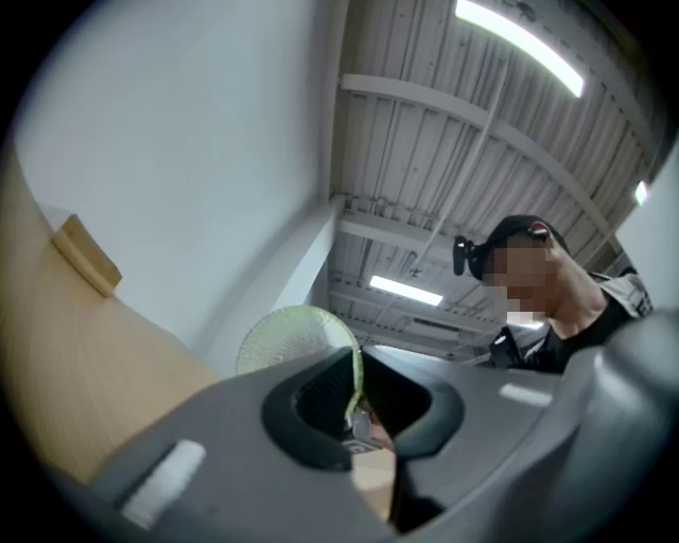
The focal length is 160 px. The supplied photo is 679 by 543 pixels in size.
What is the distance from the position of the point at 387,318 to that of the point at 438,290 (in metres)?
1.439

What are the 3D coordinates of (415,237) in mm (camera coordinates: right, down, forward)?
(845, -390, 1889)

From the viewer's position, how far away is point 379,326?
4.134m

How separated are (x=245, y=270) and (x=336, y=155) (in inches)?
56.21

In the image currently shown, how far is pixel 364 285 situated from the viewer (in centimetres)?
335.5

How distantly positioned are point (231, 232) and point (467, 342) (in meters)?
5.010

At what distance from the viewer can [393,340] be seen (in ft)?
13.114

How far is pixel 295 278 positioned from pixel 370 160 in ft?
4.930

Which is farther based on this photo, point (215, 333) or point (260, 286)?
point (260, 286)

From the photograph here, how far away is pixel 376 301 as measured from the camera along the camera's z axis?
329.6cm

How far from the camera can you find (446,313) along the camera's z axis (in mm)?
3199

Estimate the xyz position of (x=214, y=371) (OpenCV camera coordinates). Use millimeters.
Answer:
(-726, 568, 628)

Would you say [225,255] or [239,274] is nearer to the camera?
[225,255]

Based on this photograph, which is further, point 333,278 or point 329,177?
point 333,278

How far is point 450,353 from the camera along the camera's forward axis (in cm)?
369.6

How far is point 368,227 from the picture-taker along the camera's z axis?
1897mm

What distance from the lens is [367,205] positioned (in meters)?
2.001
